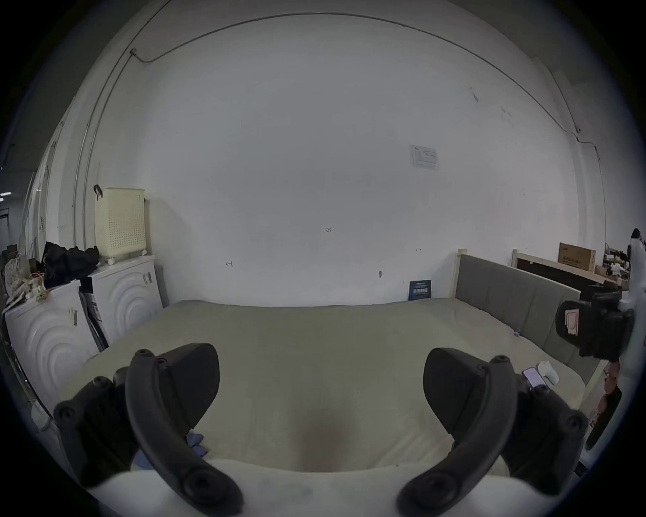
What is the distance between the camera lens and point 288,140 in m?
1.010

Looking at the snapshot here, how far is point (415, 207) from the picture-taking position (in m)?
1.097

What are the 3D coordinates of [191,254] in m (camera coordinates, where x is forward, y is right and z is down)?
(1.123, -0.916, -0.031)

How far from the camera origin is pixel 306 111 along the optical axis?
0.972 metres

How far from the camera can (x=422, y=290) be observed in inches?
47.27

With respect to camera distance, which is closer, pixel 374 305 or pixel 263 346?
pixel 263 346

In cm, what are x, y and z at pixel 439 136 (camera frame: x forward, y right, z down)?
(99.6, 81.9, -86.7)

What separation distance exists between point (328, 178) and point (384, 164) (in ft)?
1.180

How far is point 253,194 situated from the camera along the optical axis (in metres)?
1.066

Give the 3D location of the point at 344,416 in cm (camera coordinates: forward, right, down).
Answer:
(39.7, 5.5, 42.2)

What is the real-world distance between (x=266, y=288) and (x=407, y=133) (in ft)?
4.490

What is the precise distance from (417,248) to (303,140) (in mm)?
984

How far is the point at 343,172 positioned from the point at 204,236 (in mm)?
978

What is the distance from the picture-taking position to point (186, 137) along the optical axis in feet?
3.159

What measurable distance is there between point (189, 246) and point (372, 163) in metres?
1.319

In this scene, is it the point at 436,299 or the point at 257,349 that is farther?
the point at 436,299

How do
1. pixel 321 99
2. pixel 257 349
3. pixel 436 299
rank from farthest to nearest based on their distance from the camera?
pixel 436 299 → pixel 321 99 → pixel 257 349

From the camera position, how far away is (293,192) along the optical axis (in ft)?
3.513

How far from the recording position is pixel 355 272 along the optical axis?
1.164 m

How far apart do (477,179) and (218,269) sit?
1.983 meters

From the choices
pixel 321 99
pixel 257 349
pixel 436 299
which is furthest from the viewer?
pixel 436 299

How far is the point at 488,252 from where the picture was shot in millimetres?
1161

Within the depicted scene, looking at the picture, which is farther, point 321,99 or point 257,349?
point 321,99
